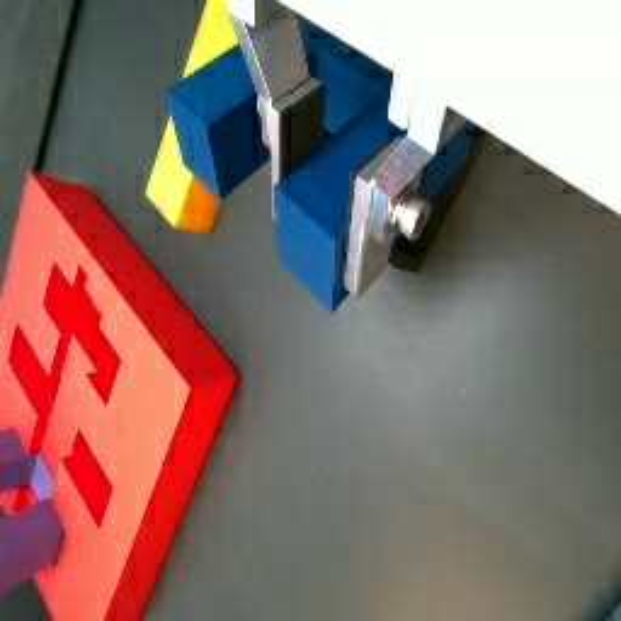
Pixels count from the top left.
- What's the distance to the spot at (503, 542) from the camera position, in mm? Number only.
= 208
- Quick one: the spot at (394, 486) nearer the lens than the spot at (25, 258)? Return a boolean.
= True
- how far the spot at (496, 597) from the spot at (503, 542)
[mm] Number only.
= 25
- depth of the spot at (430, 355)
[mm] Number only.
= 225
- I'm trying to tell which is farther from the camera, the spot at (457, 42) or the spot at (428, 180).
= spot at (428, 180)
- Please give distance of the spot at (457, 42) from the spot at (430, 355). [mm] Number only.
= 174
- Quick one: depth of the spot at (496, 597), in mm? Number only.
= 210
